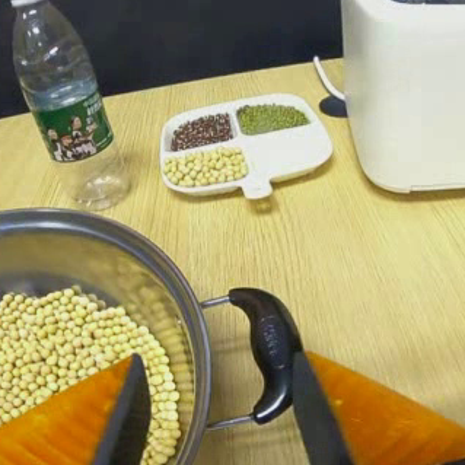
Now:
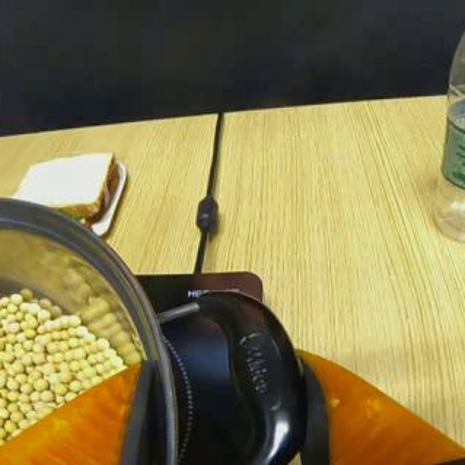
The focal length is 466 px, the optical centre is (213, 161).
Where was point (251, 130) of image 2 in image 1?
[0, 131]
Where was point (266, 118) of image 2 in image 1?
[16, 121]
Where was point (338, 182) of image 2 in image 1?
[28, 168]
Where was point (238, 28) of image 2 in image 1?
out of view
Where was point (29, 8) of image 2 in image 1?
out of view
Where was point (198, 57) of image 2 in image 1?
out of view
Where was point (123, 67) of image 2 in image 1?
out of view
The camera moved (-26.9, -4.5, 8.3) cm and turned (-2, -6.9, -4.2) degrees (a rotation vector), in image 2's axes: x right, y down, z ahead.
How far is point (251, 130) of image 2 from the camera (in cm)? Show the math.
Same point in image 1: (0, 131)
Lens distortion: too large to triangulate
Depth by eye ≈ 55.2 cm
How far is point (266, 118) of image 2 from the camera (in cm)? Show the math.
Same point in image 1: (16, 121)
Lens distortion: too large to triangulate
Depth by eye ≈ 57.3 cm
